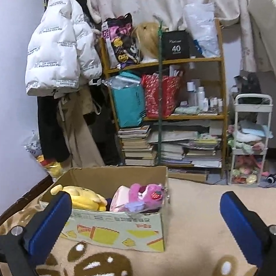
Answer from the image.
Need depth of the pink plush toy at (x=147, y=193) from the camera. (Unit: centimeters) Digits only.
31.1
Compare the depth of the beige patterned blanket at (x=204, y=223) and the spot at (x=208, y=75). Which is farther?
spot at (x=208, y=75)
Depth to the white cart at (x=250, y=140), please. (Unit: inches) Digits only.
30.6
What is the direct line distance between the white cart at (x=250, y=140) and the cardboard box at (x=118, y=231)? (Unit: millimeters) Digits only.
807
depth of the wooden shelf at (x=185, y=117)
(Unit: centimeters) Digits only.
99.4
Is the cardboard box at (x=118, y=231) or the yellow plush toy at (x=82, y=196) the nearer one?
cardboard box
